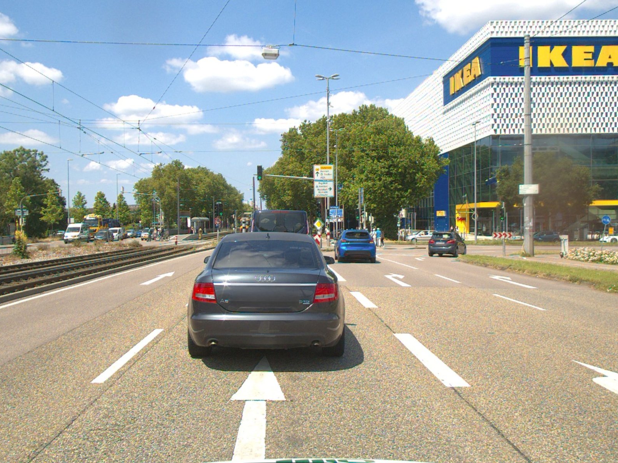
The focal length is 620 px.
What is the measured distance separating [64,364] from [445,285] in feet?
39.5

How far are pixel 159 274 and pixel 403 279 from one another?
25.7 ft

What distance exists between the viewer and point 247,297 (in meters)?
6.52

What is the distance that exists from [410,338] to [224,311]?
320cm

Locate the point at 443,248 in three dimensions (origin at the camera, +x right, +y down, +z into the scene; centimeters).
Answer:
(836, 103, 3889)

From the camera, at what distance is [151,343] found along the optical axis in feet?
26.9

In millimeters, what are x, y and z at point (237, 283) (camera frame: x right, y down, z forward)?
(-746, 520, 6514)

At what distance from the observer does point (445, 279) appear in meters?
18.8

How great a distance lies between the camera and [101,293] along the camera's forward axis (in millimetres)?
14497

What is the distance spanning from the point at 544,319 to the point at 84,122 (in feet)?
95.8

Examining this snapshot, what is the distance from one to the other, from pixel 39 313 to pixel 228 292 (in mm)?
6000

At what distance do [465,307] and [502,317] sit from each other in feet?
4.65

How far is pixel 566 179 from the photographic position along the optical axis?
78739 mm

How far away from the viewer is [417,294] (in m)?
14.5

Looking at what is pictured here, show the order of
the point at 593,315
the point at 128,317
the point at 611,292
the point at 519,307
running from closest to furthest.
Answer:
the point at 128,317
the point at 593,315
the point at 519,307
the point at 611,292

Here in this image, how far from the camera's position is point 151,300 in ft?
42.4

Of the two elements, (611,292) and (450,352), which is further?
(611,292)

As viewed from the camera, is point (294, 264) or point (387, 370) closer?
point (387, 370)

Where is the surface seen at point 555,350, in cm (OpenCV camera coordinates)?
(312, 144, 799)

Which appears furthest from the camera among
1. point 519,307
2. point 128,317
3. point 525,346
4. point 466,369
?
point 519,307

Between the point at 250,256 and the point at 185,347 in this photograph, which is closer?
the point at 185,347

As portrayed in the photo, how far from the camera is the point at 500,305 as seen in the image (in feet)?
41.9

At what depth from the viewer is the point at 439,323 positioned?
1010 cm
